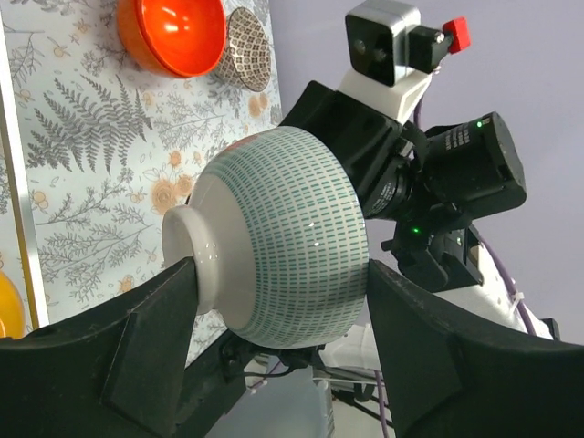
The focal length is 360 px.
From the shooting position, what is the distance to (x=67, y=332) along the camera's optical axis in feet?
0.23

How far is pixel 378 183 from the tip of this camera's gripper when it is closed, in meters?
0.10

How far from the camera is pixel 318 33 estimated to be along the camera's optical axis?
28.35 inches

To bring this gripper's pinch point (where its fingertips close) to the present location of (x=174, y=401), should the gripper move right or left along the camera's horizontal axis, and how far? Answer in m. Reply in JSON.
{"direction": "left", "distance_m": 0.035}

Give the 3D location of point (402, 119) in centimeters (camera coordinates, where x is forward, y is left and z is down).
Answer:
(22.0, -7.3, -6.4)

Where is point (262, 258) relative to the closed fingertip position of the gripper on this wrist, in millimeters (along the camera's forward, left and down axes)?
(-15, 7, -4)

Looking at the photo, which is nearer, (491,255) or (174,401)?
(174,401)

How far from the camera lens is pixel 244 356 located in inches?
23.72

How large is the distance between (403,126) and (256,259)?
5.74 inches

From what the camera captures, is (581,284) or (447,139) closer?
(447,139)

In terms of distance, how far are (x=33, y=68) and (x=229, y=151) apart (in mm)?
275

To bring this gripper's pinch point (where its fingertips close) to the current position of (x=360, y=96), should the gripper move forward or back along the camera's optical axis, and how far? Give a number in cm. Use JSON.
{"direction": "forward", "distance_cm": 7.6}

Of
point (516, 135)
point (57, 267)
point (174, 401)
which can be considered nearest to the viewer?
point (174, 401)

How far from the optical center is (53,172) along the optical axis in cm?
33.1

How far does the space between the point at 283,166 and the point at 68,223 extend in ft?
0.96

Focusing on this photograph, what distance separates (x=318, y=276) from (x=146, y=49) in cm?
33.4

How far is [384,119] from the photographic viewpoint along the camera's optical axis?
8.04 inches

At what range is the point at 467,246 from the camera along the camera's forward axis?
330 mm

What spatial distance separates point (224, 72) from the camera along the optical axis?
0.51 metres

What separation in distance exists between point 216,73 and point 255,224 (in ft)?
1.53

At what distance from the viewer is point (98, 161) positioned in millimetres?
372

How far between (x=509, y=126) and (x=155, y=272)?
2.097ft

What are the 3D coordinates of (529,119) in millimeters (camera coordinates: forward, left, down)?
(621, -430, -181)

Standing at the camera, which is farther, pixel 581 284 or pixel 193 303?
pixel 581 284

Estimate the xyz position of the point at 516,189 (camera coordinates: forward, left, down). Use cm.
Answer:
(24.8, -16.2, -2.3)

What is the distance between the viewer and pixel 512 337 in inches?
2.73

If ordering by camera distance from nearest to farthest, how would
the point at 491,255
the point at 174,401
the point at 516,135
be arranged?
1. the point at 174,401
2. the point at 491,255
3. the point at 516,135
